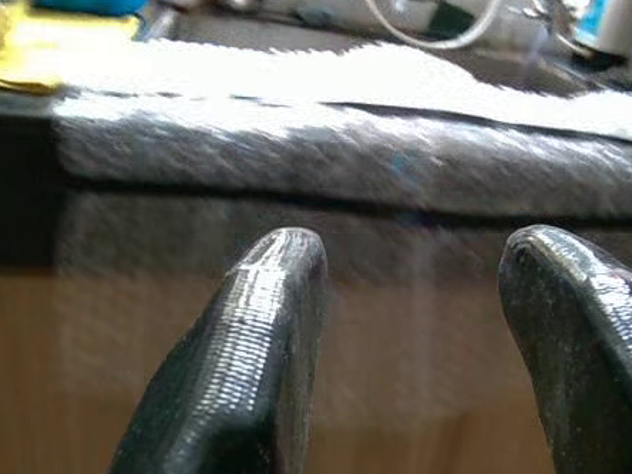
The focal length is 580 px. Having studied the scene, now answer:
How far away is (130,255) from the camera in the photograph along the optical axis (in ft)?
1.166

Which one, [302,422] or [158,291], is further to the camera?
[158,291]

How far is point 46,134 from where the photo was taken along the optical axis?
33.3 cm

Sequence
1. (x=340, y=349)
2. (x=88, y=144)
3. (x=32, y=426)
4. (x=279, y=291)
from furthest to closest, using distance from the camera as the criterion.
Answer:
(x=32, y=426)
(x=340, y=349)
(x=88, y=144)
(x=279, y=291)

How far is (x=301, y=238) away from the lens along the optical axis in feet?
0.318

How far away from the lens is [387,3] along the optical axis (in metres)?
0.791

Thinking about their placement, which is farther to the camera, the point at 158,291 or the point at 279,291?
the point at 158,291

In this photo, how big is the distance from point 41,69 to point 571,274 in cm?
40.5

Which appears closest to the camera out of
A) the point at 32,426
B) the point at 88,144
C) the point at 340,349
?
the point at 88,144

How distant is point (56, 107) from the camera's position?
0.340 meters

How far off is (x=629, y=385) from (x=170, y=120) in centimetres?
31.2

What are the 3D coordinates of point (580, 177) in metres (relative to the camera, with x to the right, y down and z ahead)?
(0.180, -0.040, 0.373)

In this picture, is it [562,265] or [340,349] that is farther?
[340,349]

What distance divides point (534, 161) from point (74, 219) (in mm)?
289

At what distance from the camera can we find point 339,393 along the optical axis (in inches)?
15.29

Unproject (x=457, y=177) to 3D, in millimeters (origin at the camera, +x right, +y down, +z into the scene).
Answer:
(90, -38, 358)

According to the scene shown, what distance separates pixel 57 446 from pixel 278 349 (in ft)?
1.632

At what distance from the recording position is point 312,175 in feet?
1.136

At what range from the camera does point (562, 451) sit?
75 millimetres

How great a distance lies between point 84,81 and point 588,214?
0.341 m

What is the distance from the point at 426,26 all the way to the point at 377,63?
519 mm

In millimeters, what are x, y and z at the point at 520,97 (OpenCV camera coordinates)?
(152, -104, 409)

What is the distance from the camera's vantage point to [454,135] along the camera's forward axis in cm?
35.8
